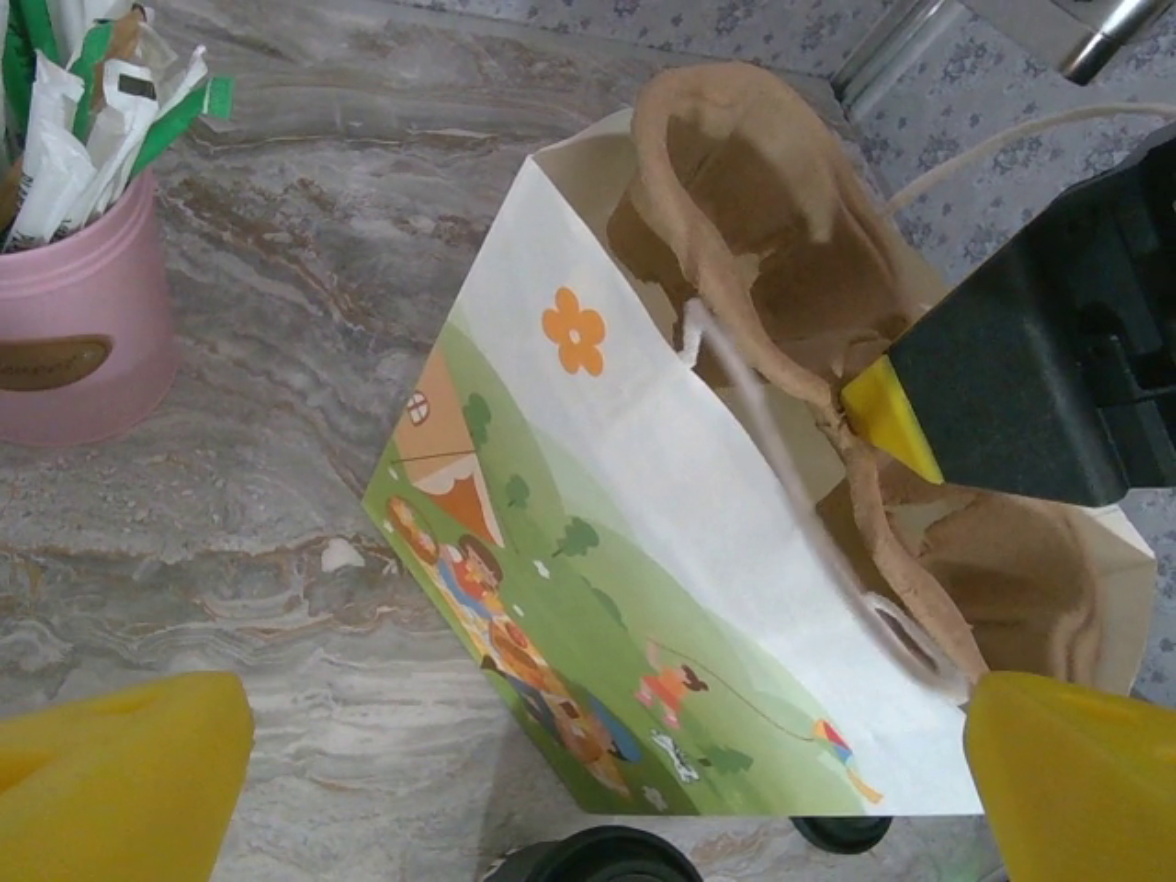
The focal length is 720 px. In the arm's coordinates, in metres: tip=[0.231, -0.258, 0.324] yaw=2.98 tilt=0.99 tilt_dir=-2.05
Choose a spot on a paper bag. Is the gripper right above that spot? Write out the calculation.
Paper bag: pixel (607, 533)
Spot straight below the gripper: (332, 782)
Offset right in the image ≈ 0.054 m
Offset up in the image ≈ 0.071 m
Image right, in the arm's axes = (cos(yaw), sin(yaw)) = (cos(2.98), sin(2.98)) = (-0.987, 0.161)
Image up, in the arm's axes = (-sin(yaw), cos(yaw)) = (-0.161, -0.987)
Move = offset right * image right + offset up * image up = 0.054 * (-0.987, 0.161) + 0.071 * (-0.161, -0.987) = (-0.065, -0.061) m
Target = tip + move = (0.231, -0.258) + (-0.065, -0.061) = (0.166, -0.319) m
Distance to move = sqrt((-0.065)^2 + (-0.061)^2) = 0.089 m
Lined up (within 0.02 m)? 0.089 >= 0.02, so no
